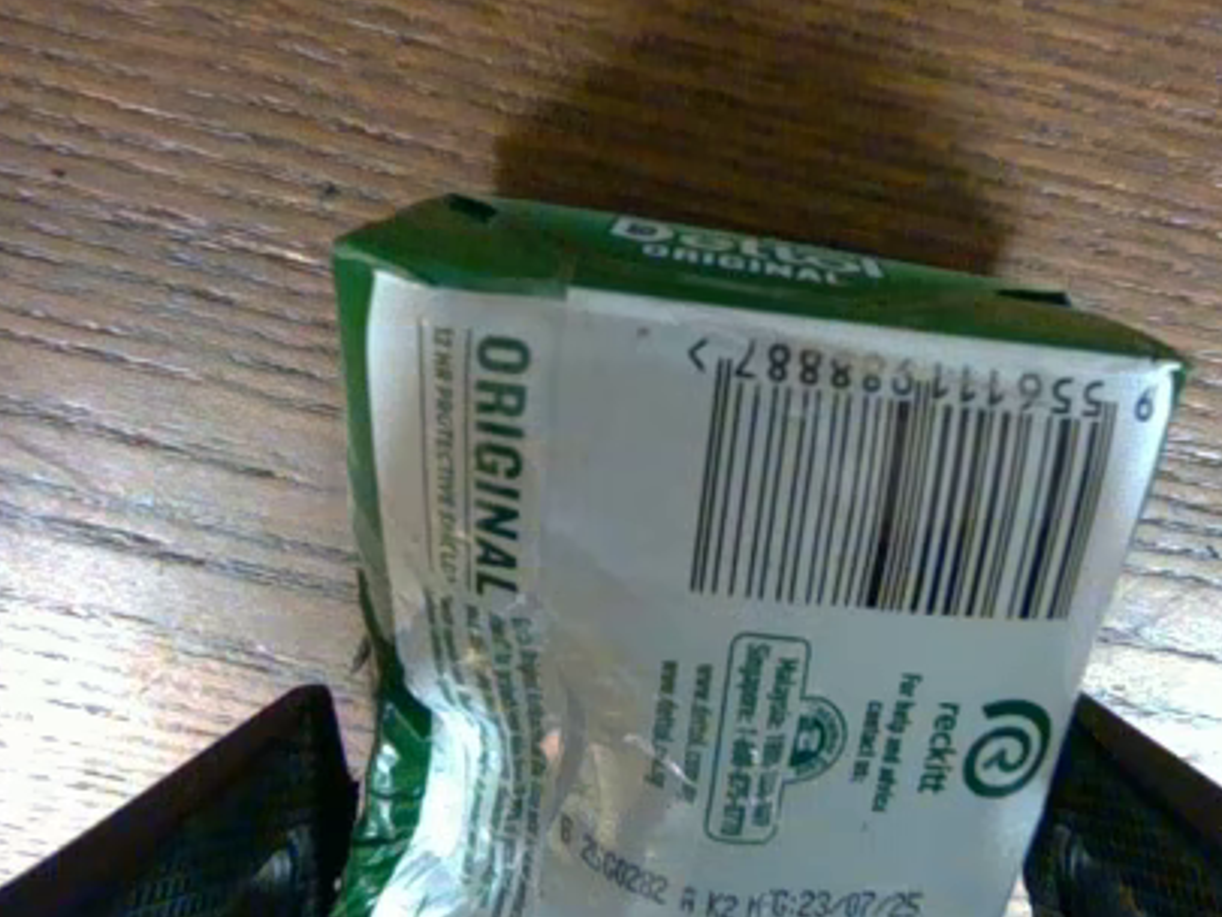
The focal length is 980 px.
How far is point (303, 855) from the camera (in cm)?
8.4
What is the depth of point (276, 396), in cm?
9.2
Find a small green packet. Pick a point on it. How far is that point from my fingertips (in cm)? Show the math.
Where the fingertips would meet: at (677, 734), depth ≈ 9.5 cm
Small green packet: at (755, 463), depth ≈ 5.8 cm
Ahead = object depth - fingertip depth = 5.8 - 9.5 = -3.7 cm
Right of the fingertips ≈ 0.5 cm
Down from the fingertips ≈ -2.9 cm
Total distance = √(ahead² + right² + down²) = √((-3.7)² + 0.5² + (-2.9)²) = 4.7 cm
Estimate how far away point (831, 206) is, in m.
0.08
